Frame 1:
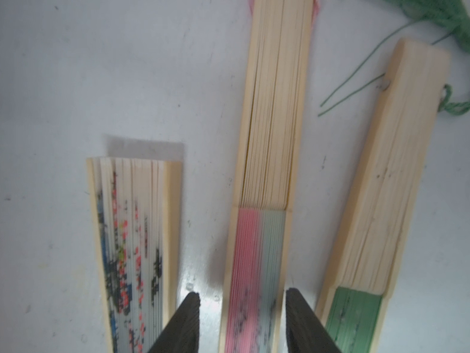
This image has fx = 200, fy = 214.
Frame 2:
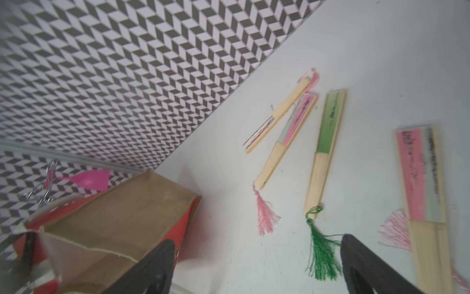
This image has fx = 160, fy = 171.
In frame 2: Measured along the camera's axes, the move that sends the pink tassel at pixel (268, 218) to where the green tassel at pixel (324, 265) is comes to 6.4 cm right, 3.2 cm down and 7.9 cm back.
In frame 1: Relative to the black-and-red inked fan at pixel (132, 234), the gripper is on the right.
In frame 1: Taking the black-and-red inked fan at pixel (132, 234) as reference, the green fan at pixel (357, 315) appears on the right side in the photo.
